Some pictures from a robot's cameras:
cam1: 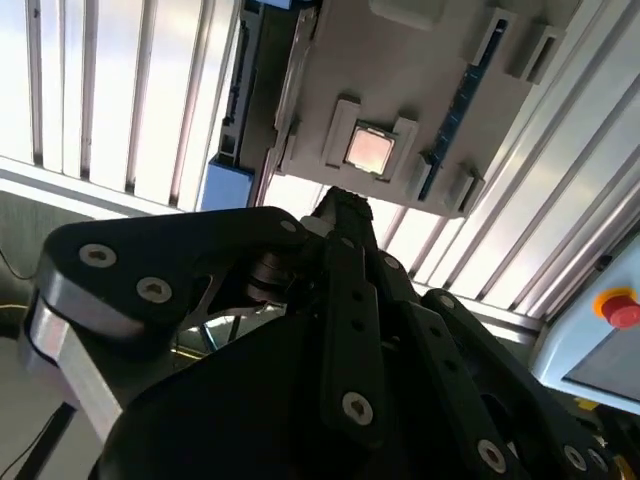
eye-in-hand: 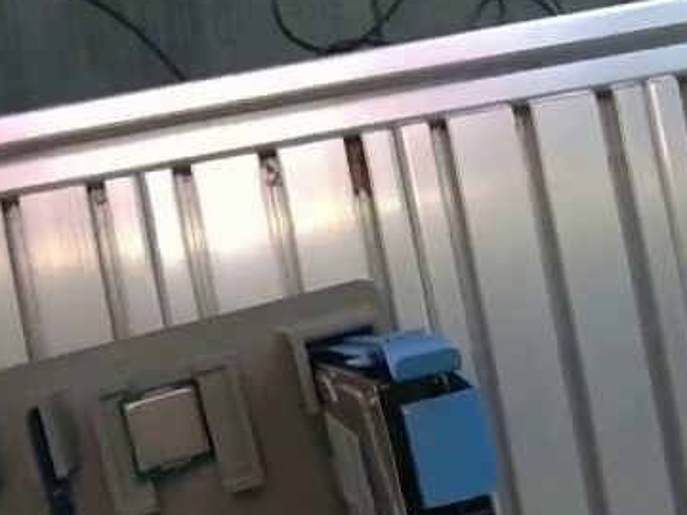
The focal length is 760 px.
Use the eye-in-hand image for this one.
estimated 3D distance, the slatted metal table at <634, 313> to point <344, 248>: 14 cm.
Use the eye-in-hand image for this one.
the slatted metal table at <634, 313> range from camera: 37 cm.
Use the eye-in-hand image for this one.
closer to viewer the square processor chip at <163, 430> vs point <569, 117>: The square processor chip at <163, 430>.
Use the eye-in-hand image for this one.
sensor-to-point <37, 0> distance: 117 cm.
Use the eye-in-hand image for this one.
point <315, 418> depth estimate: 33 cm.
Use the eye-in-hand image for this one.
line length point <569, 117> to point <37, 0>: 105 cm.
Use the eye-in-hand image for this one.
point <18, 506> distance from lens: 31 cm.
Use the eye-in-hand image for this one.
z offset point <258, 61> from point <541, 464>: 86 cm.
